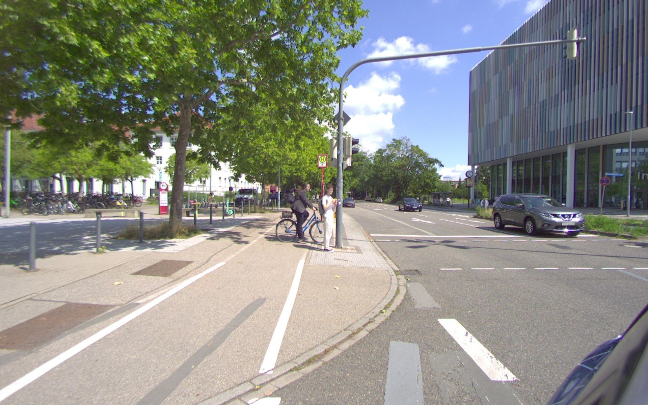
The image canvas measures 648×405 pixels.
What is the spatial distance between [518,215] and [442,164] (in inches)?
2689

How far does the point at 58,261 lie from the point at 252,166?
1641cm

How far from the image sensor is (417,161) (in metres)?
78.3

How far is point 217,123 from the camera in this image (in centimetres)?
1380

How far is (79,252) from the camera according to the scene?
7.57m

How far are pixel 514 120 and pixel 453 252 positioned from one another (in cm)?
5525

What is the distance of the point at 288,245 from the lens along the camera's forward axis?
954 cm

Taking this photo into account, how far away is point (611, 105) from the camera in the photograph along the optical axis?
3592 cm

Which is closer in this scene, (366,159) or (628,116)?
(628,116)

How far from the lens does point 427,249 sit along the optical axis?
33.0 ft

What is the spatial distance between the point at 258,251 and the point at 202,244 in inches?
59.7

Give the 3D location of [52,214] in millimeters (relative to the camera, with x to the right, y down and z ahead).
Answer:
(-16977, 987, 21264)

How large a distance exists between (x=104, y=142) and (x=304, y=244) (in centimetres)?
900

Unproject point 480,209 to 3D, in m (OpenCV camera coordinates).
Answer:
(11.91, 0.77, 24.78)

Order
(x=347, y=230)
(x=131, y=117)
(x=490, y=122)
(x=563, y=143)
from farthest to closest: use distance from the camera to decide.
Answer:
(x=490, y=122)
(x=563, y=143)
(x=347, y=230)
(x=131, y=117)

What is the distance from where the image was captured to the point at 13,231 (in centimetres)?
1240

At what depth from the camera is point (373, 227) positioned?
15.9 m

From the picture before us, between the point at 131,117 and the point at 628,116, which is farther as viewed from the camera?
the point at 628,116

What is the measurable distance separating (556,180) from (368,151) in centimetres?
3587

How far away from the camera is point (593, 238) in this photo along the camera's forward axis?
1201cm

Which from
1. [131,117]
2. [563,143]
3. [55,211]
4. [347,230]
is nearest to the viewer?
[131,117]

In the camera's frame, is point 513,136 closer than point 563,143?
No

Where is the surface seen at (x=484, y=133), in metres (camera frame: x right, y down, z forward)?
(32.16, -12.29, 65.33)
